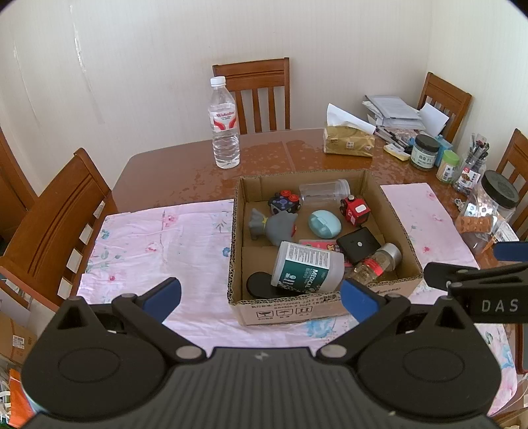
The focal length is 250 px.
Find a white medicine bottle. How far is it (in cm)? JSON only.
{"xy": [307, 271], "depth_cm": 28.8}
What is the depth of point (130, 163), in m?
0.665
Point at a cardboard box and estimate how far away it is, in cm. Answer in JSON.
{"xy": [323, 305], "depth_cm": 28.3}
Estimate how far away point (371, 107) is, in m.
1.140
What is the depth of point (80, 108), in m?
1.040
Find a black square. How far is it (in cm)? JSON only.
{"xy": [358, 244], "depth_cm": 35.5}
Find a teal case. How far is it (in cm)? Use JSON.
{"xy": [324, 224], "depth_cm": 39.1}
